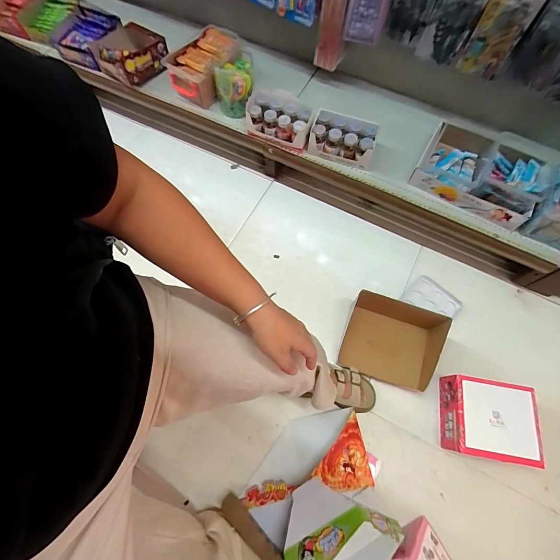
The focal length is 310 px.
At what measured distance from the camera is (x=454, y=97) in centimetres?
98.7

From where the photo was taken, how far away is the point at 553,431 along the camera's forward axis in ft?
2.789

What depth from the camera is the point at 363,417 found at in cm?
87.6

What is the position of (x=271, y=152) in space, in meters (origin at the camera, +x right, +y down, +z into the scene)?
(-0.028, -0.420, 1.017)

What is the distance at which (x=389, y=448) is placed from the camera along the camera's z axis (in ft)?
2.806

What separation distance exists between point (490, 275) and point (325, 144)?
0.711m

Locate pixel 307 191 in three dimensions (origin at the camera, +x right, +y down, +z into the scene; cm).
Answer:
(10.4, -33.3, 116.5)

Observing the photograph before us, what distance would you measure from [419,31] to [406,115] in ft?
0.732

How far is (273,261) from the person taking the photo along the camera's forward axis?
1.050 m

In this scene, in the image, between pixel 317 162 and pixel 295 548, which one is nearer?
pixel 295 548

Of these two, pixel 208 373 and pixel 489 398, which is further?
pixel 489 398

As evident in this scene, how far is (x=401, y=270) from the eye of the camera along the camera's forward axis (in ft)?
3.448

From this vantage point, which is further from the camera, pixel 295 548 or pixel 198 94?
pixel 198 94

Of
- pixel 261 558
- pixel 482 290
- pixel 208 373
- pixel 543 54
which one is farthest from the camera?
pixel 482 290

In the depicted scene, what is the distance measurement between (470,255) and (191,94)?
3.597 ft

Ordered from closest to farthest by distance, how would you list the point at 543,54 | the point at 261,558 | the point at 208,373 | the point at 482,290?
the point at 208,373, the point at 261,558, the point at 543,54, the point at 482,290

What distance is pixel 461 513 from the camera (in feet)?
2.565

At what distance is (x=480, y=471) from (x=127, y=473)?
88.8cm

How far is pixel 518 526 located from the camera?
0.755 m

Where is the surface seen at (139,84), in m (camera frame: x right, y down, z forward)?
(-0.489, -0.678, 1.069)

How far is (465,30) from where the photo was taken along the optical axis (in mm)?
781

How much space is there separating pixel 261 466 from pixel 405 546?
370 millimetres

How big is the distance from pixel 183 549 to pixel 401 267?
939 mm
